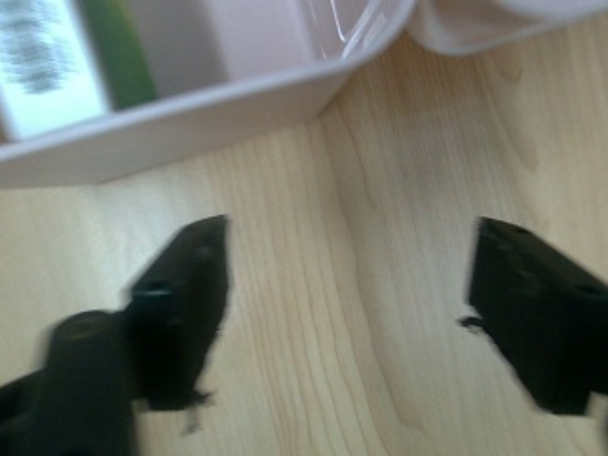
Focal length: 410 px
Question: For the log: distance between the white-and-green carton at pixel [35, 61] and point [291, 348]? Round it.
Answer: Around 17 centimeters.

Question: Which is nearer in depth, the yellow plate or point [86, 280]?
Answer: I can't answer that: there isn't a yellow plate in the photo.

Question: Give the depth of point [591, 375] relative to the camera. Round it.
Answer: Around 7 centimeters.

